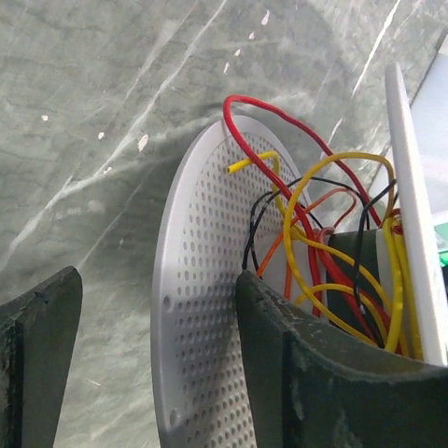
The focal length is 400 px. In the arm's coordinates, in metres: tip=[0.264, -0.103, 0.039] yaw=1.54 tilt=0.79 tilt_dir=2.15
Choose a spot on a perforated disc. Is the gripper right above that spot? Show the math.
Perforated disc: pixel (203, 417)
Spot straight below the gripper: (157, 273)
Error right in the image ≈ -0.015 m (measured in the arm's xy plane; from this camera angle, the point appears right of the landing spot)
Error up in the image ≈ -0.023 m
Image right, in the arm's axes = (cos(yaw), sin(yaw)) = (cos(1.54), sin(1.54)) = (0.031, 1.000)
Image up, in the arm's axes = (-sin(yaw), cos(yaw)) = (-1.000, 0.031)
Move = error right * image right + error up * image up = -0.015 * (0.031, 1.000) + (-0.023) * (-1.000, 0.031) = (0.023, -0.016) m
Target = tip + move = (0.264, -0.103) + (0.023, -0.016) = (0.287, -0.119) m
Length of the move = sqrt(0.023^2 + (-0.016)^2) = 0.028 m
Lined up (within 0.02 m)? 0.028 >= 0.02, so no
